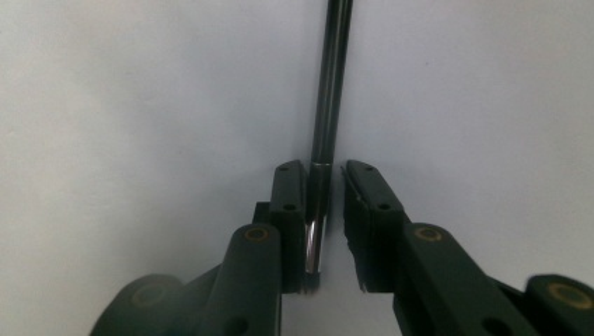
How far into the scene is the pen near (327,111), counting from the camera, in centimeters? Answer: 8.9 cm
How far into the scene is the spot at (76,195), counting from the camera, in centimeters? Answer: 11.2 cm
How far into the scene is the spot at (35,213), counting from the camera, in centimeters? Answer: 11.4 cm
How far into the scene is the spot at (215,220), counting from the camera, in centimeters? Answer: 11.2 cm
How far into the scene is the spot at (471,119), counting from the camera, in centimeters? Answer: 10.1 cm
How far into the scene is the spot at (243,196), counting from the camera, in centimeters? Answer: 11.0 cm
